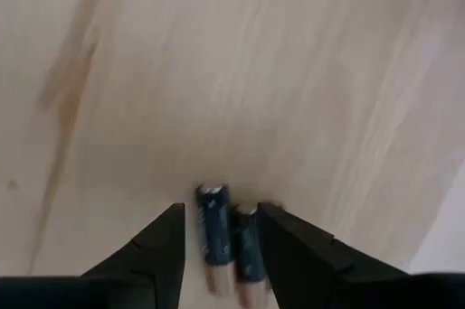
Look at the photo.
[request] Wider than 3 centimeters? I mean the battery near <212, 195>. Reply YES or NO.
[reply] NO
